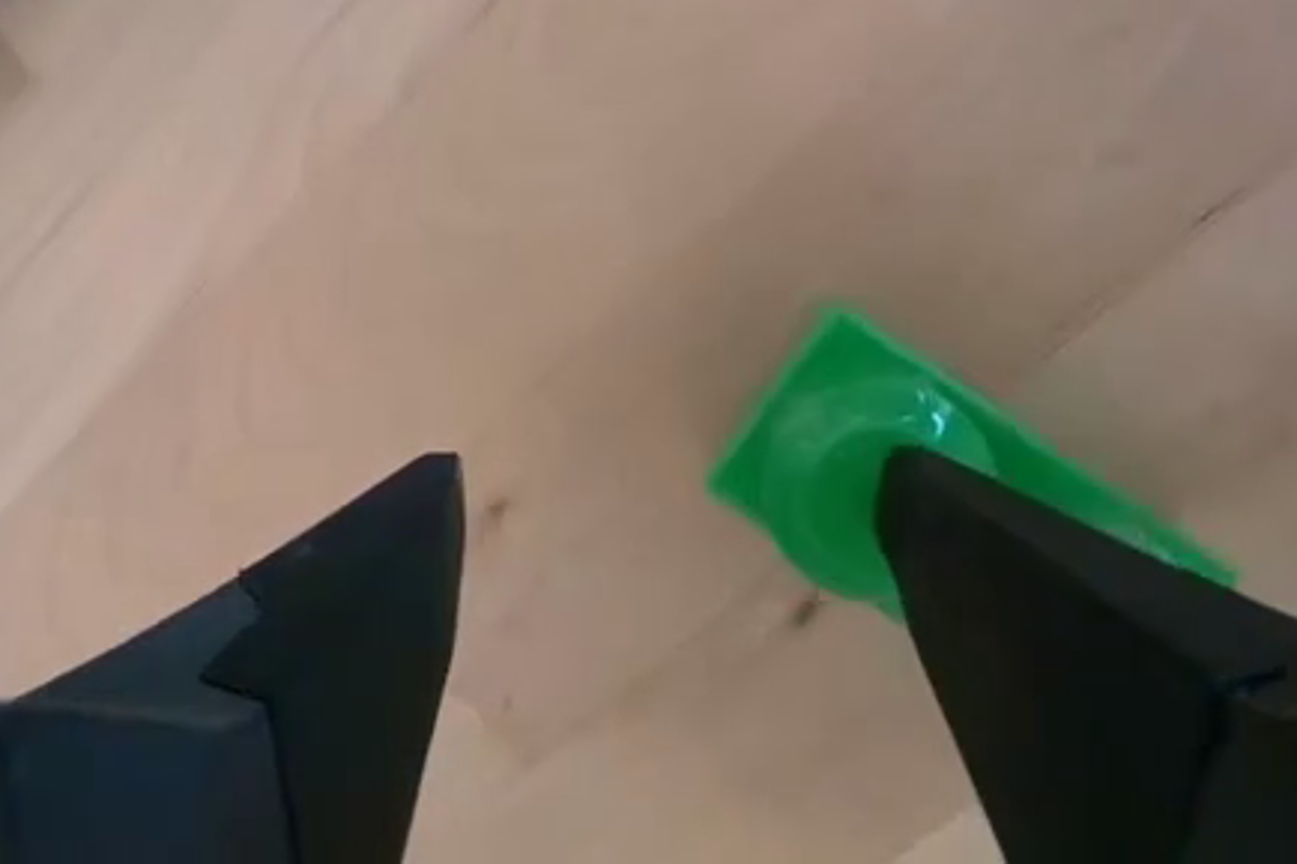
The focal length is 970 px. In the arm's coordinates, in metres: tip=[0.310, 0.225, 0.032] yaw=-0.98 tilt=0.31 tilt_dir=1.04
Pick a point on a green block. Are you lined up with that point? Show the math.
Green block: pixel (820, 464)
Where the gripper would land: (690, 450)
Gap right in the picture ≈ 0.017 m
Gap up in the picture ≈ 0.003 m
Picture right, in the arm's axes = (cos(yaw), sin(yaw)) = (cos(-0.98), sin(-0.98)) = (0.557, -0.830)
Picture up, in the arm's axes = (-sin(yaw), cos(yaw)) = (0.830, 0.557)
Move = gap right × picture right + gap up × picture up = 0.017 × (0.557, -0.830) + 0.003 × (0.830, 0.557) = (0.012, -0.012) m
Goal = tip + move = (0.310, 0.225) + (0.012, -0.012) = (0.322, 0.213) m
Distance to move = √(0.012² + (-0.012)²) = 0.017 m
Lined up (within 0.02 m)? 0.017 < 0.02, so yes
